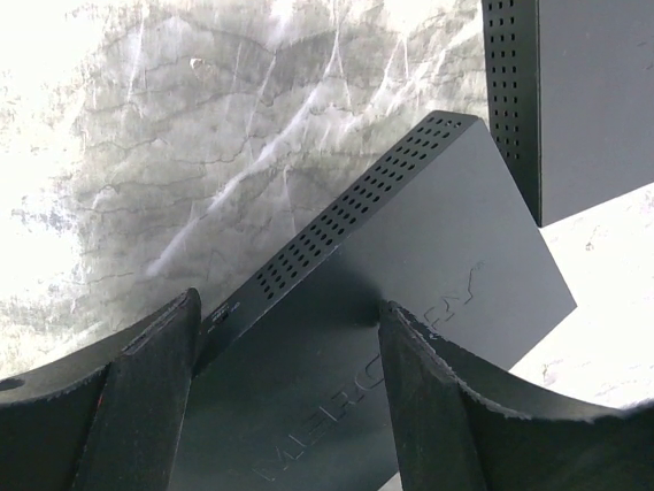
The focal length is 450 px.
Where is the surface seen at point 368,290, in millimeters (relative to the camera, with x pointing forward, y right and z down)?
(146, 13, 15)

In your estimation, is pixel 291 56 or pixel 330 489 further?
pixel 330 489

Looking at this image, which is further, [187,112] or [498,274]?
[498,274]

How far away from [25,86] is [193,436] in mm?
114

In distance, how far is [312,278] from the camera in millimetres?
138

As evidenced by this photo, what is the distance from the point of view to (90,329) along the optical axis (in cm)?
14.4

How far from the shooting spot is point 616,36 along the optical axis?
5.84 inches

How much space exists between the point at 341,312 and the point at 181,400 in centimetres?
5.5

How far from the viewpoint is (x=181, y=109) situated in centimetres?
13.2

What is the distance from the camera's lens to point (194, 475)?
14.8 cm

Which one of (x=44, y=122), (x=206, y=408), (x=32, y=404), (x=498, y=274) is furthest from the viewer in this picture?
(x=498, y=274)

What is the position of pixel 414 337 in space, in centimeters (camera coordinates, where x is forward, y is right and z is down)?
(10.8, 2.1, 2.2)

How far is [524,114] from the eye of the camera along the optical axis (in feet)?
0.51

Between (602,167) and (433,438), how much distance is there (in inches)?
5.07

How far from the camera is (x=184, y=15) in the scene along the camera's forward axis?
125mm

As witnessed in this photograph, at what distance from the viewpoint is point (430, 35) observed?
0.15 m

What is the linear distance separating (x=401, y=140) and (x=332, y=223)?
38mm

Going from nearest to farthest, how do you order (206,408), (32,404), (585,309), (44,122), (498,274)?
1. (32,404)
2. (44,122)
3. (206,408)
4. (498,274)
5. (585,309)

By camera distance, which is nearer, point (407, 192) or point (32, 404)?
point (32, 404)

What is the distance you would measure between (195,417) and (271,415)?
0.03m

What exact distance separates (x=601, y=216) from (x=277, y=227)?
0.15m

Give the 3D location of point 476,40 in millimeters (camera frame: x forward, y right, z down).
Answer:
(159, 52, -71)

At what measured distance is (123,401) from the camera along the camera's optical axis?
3.36 inches
